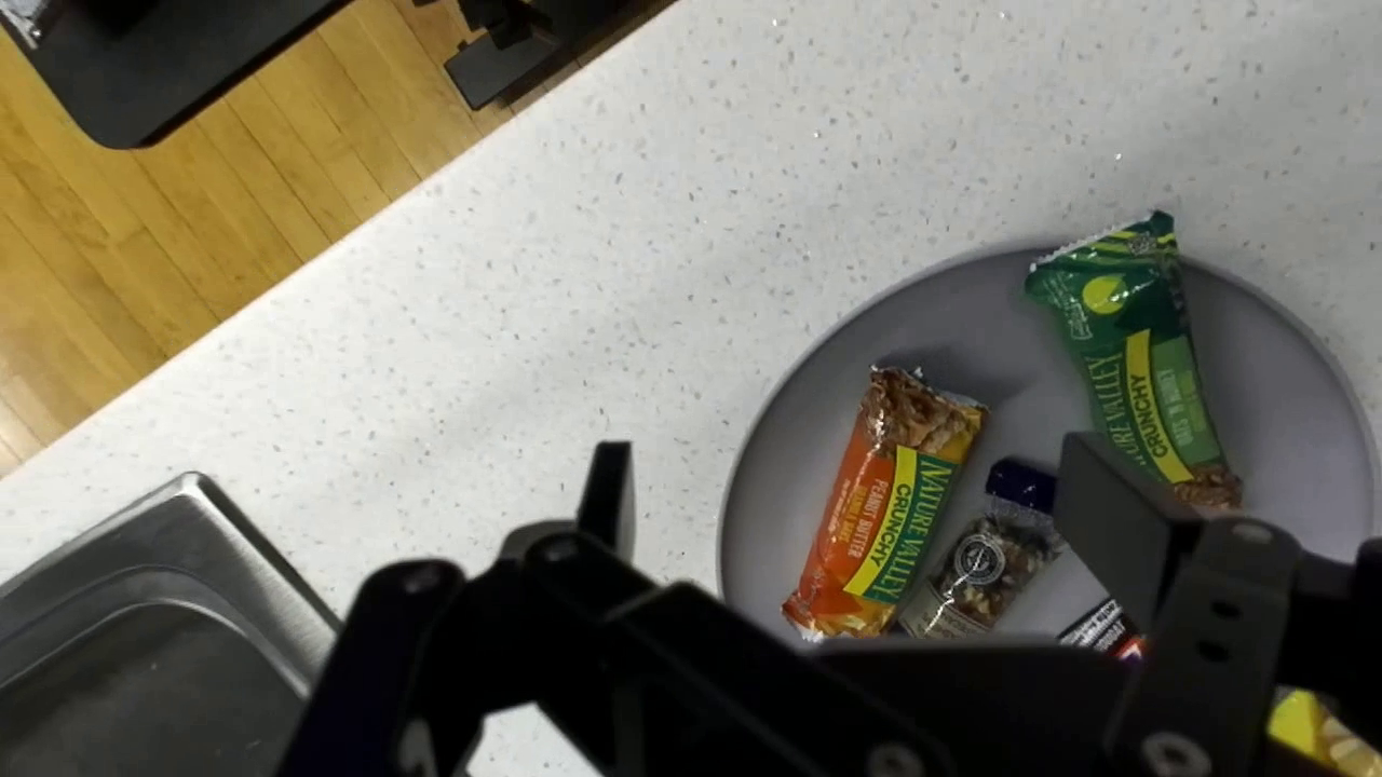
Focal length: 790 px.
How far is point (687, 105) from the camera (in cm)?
29.8
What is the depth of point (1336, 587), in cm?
10.6
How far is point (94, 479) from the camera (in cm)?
36.0
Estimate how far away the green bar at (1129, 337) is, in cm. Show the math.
Actual size ≈ 10.1 cm
Edge pixels: (1092, 238), (1183, 482)
Size in the image = √((1183 - 1092)² + (482 - 238)²) = 260 px
Distance = focal length × actual size / size in the image = 790 × 10.1 / 260 = 30.7 cm
